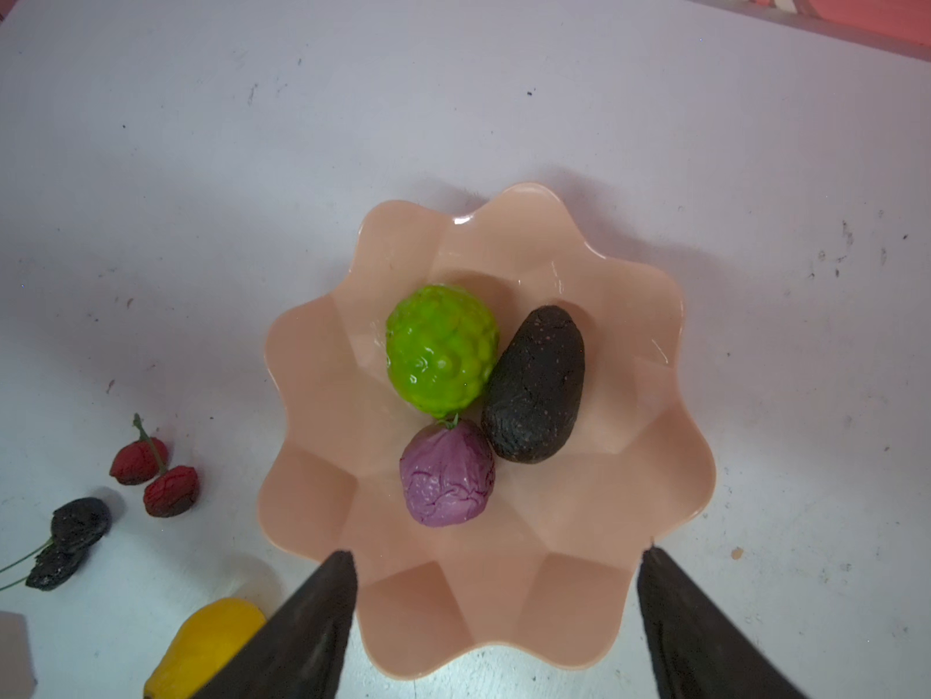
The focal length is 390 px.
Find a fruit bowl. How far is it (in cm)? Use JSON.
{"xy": [673, 483], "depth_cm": 20.5}
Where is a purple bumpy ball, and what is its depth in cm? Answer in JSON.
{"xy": [448, 475], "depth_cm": 21.1}
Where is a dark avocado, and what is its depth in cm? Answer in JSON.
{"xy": [535, 387], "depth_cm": 21.7}
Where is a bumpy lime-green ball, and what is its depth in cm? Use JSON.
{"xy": [441, 352], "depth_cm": 21.1}
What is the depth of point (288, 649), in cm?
6.3
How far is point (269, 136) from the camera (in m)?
0.34
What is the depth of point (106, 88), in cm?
37.2
